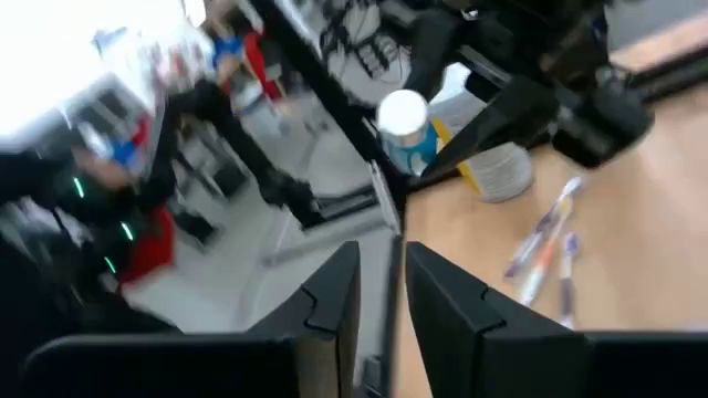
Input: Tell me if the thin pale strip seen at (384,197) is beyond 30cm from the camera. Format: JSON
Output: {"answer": true}
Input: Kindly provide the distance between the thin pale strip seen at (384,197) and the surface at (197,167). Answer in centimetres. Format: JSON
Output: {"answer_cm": 390.6}
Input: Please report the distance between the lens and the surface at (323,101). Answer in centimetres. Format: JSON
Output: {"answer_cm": 64.1}
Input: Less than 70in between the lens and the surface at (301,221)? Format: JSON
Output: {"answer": true}
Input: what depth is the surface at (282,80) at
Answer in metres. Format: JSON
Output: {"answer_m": 3.745}
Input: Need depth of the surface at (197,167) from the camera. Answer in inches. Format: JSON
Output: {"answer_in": 162.5}
